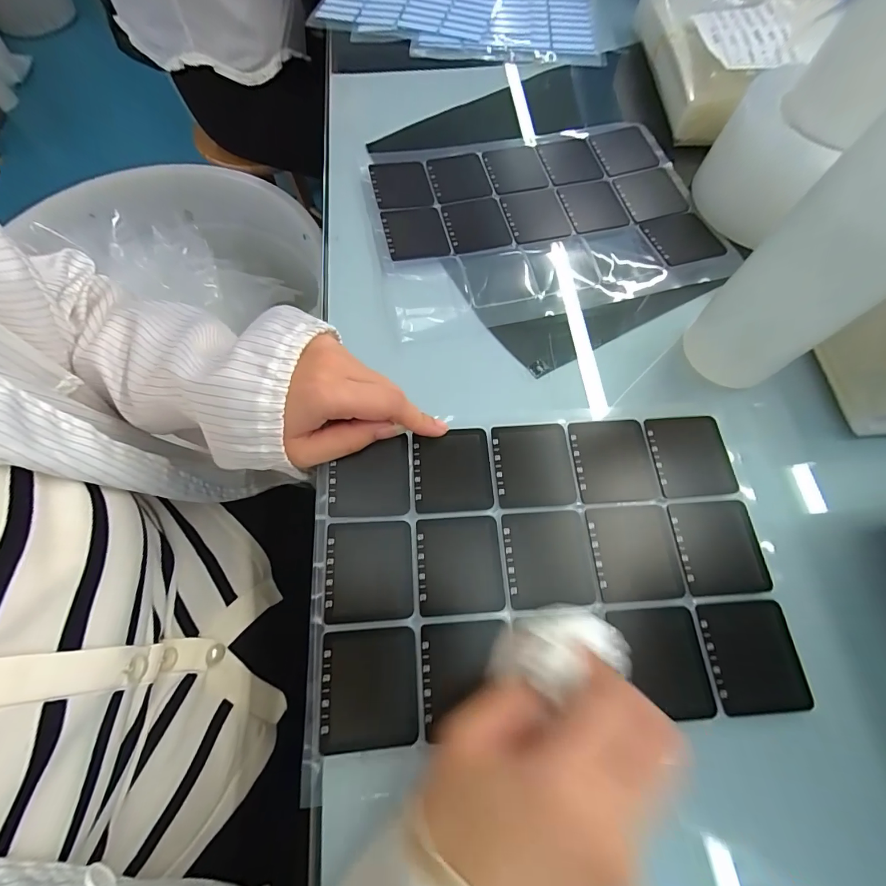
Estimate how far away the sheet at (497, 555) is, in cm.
23.4
